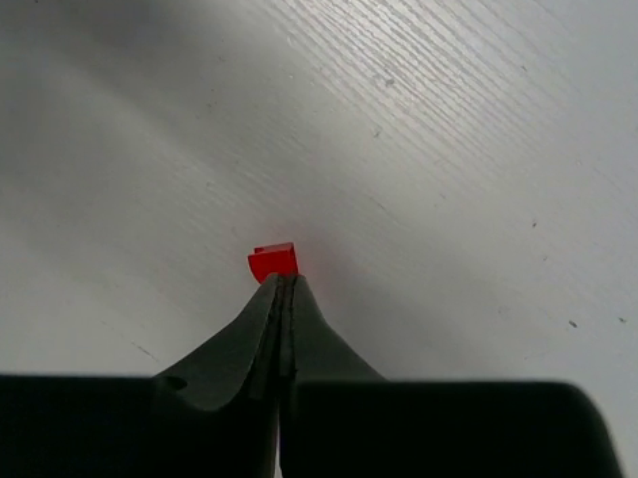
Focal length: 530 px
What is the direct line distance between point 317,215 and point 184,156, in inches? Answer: Around 3 inches.
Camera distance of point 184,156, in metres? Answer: 0.25 metres or so.
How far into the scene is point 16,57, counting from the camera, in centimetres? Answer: It's roughly 24 centimetres from the lens.
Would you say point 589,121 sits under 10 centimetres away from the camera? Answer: Nope.
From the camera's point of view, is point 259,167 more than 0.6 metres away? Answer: Nope.
